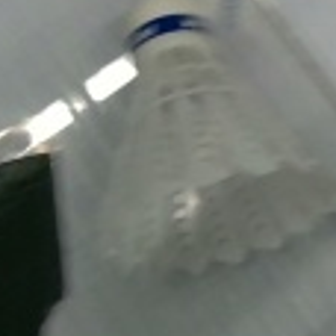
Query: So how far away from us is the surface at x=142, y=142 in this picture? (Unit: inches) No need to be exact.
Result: Approximately 8 inches.
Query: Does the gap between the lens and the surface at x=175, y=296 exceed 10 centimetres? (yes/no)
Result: Yes.
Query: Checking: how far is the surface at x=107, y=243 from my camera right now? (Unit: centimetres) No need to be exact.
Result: Approximately 21 centimetres.
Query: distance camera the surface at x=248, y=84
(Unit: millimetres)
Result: Approximately 206 millimetres.
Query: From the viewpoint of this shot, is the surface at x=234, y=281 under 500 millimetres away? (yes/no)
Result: Yes.
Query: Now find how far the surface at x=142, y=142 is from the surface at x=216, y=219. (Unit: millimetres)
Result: Approximately 33 millimetres.
